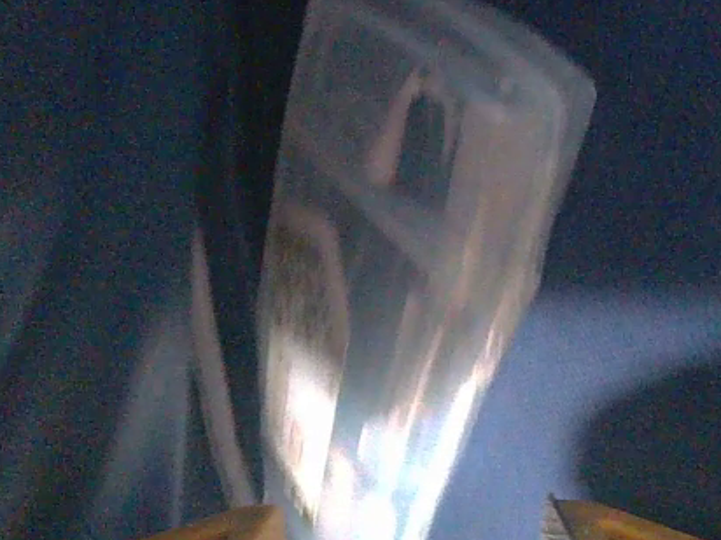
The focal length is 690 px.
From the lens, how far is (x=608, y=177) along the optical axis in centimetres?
7.8

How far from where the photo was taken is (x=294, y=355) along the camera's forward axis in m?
0.115

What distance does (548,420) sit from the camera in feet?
0.304

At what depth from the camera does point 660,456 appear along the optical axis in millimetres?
80

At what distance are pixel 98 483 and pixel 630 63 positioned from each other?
0.280 ft

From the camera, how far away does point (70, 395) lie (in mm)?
90

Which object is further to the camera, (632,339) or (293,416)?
(293,416)

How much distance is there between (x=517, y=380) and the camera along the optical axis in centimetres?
9.5

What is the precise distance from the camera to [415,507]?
10.8 centimetres

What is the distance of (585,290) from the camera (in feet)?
0.272

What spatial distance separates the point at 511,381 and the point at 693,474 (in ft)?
0.088

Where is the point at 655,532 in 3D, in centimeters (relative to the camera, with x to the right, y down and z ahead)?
(3.4, 3.1, 7.7)

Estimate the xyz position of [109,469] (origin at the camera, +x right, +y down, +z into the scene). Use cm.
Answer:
(-3.4, 2.8, 9.7)

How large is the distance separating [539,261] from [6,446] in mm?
66

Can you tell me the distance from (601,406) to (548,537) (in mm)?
20

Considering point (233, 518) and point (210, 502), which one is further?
point (210, 502)

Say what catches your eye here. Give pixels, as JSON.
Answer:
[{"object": "clear plastic case", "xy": [417, 256]}]
